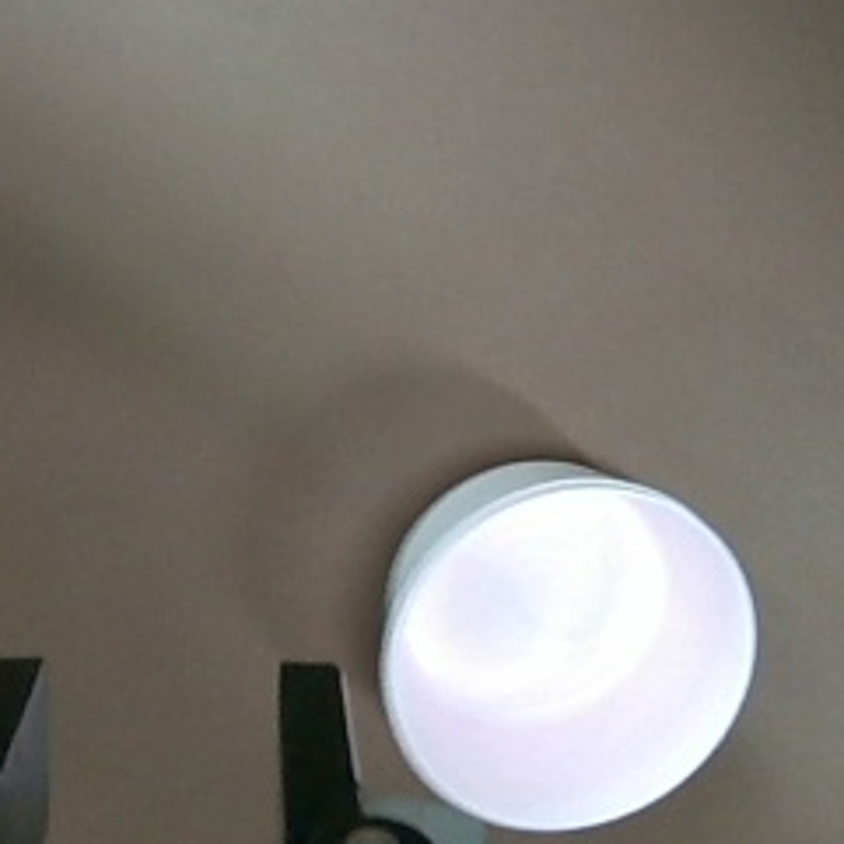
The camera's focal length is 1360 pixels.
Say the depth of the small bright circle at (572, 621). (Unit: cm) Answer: Approx. 46.2 centimetres
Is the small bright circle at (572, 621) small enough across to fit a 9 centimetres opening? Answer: No
